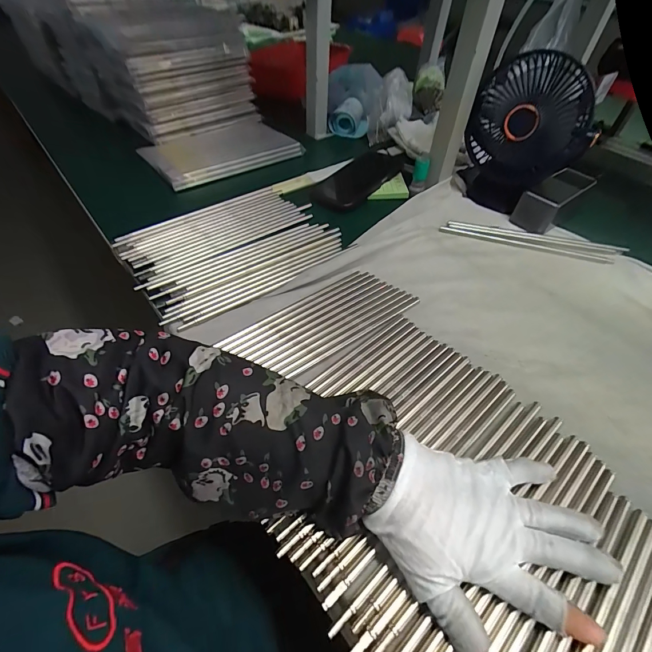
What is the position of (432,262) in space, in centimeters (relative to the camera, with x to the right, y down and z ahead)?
(14.0, -8.3, 45.9)

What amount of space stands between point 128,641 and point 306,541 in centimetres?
10.8

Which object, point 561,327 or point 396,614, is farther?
point 561,327

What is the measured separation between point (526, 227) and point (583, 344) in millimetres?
216

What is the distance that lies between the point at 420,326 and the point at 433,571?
0.23m

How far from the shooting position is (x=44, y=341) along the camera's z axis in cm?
20.3

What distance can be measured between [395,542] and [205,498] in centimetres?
13.1

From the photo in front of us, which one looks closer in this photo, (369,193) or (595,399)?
(595,399)

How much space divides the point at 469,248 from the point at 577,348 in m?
0.18

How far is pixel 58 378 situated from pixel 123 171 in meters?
0.75

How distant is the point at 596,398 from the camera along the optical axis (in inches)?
13.20

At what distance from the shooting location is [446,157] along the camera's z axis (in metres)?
0.52

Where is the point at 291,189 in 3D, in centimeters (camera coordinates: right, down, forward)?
(-5.8, -23.2, 59.7)

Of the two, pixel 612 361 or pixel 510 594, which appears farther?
pixel 612 361

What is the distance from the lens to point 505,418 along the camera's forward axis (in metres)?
0.31

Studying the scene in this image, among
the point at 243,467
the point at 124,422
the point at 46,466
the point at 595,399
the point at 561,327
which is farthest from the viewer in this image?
the point at 561,327

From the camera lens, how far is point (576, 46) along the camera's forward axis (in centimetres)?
59.5

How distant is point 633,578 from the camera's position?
23.7cm

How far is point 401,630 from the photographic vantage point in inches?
8.40

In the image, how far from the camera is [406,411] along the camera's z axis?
310 millimetres

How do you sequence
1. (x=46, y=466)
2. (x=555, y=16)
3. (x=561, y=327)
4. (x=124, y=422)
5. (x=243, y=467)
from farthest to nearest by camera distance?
(x=555, y=16) > (x=561, y=327) > (x=243, y=467) > (x=124, y=422) > (x=46, y=466)

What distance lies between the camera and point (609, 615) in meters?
0.22

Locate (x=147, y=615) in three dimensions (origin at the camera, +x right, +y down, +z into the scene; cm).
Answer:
(-10.2, 16.5, 20.1)
